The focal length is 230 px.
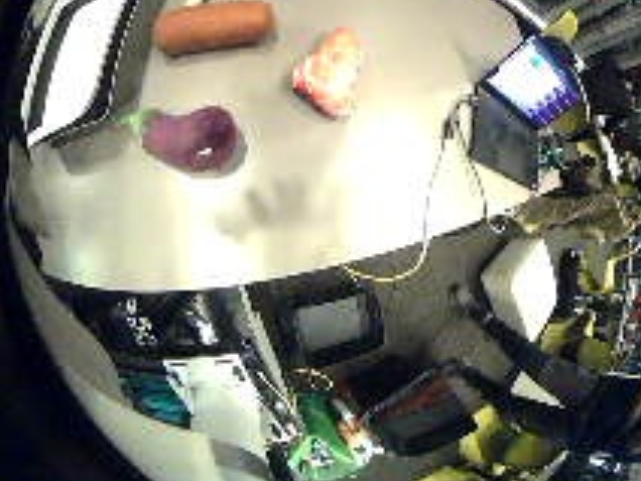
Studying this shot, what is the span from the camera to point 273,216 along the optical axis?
1.262 ft

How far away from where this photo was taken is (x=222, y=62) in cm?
32.9

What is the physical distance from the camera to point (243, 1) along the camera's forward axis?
9.90 inches

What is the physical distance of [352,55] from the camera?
310 millimetres

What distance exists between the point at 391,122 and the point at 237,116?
0.29m

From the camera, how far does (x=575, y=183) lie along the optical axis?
0.75 m

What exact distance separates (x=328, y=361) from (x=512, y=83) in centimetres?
128.8

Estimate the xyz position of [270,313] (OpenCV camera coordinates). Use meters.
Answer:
(-0.231, 0.323, 1.077)

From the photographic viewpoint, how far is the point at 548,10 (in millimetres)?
783

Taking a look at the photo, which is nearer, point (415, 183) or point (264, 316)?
point (415, 183)

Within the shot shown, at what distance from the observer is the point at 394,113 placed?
0.40m

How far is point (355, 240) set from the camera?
41.6cm

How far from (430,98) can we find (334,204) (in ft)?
1.14

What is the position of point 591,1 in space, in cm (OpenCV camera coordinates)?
(325.0, -290.8, 22.2)

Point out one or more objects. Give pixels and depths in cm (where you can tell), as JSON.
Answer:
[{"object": "red-orange toy", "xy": [328, 74], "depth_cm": 30.7}, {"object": "grey tabletop", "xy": [352, 183], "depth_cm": 40.3}, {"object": "purple toy eggplant", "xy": [195, 137]}, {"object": "orange toy carrot", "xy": [213, 25]}, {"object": "white container", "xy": [86, 49]}]

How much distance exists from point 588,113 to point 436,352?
1.59 m

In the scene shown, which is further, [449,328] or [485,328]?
[449,328]

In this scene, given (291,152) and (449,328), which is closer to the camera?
(291,152)
